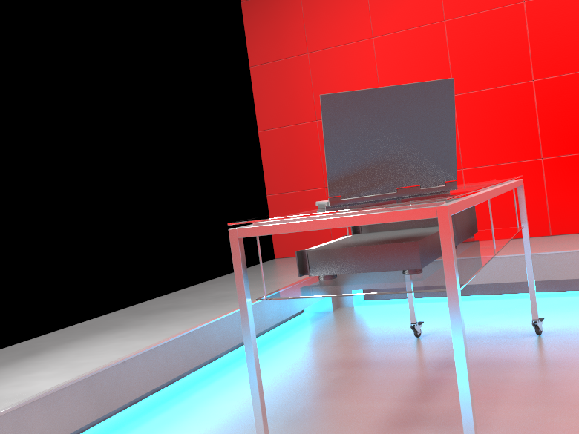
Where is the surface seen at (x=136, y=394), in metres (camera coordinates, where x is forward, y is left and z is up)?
(2.29, 0.54, -0.63)

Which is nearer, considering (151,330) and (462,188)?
(462,188)

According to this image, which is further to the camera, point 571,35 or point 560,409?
point 571,35

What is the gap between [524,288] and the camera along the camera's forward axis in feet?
12.5

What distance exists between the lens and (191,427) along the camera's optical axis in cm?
222

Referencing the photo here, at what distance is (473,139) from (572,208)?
76 centimetres

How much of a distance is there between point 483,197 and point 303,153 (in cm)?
317

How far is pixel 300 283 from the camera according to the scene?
1.91m

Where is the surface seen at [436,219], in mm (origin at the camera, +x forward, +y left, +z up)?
(2252, -498, -10)

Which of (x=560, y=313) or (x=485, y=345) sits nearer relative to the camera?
(x=485, y=345)

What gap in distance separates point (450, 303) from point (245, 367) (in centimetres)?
165

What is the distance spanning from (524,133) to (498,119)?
0.19m

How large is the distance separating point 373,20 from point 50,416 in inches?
142

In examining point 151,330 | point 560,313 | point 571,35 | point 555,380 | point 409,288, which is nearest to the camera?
point 409,288

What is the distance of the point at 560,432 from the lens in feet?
5.99

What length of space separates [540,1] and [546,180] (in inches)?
44.1

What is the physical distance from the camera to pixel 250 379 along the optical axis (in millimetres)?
1674

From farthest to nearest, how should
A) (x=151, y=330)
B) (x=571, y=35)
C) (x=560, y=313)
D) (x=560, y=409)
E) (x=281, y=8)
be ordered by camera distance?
1. (x=281, y=8)
2. (x=571, y=35)
3. (x=560, y=313)
4. (x=151, y=330)
5. (x=560, y=409)

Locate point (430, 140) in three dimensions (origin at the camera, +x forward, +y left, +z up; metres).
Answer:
(1.69, -0.36, 0.19)

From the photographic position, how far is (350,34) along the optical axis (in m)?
4.74

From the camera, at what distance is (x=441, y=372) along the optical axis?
2.50 m

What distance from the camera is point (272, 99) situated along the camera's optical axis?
504 cm

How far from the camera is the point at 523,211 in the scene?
111 inches
